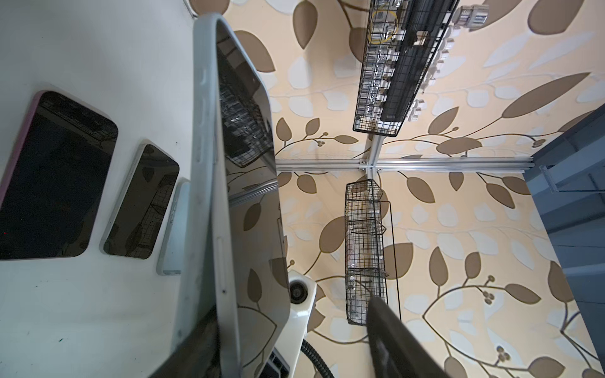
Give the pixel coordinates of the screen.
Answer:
(249, 196)

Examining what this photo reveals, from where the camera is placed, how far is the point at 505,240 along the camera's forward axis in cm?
66.4

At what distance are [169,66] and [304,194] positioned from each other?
1.894 feet

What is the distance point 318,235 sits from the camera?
29.94 inches

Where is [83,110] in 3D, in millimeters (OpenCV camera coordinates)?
(-234, -79, 225)

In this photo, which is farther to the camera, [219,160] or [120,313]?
[120,313]

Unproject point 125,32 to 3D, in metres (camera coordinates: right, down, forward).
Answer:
(-0.234, -0.194, 0.279)

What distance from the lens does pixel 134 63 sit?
11.43 inches

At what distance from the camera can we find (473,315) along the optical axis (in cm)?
59.5

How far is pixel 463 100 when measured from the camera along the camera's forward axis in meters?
0.553

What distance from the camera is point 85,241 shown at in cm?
23.1

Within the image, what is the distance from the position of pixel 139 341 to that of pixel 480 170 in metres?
1.027

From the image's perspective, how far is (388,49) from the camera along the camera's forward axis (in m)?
0.297

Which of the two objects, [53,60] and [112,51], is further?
[112,51]

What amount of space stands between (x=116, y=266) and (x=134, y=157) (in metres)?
0.136

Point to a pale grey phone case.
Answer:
(204, 164)

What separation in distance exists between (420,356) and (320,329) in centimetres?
67.7

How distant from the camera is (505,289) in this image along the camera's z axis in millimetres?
611

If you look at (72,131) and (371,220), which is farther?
(371,220)
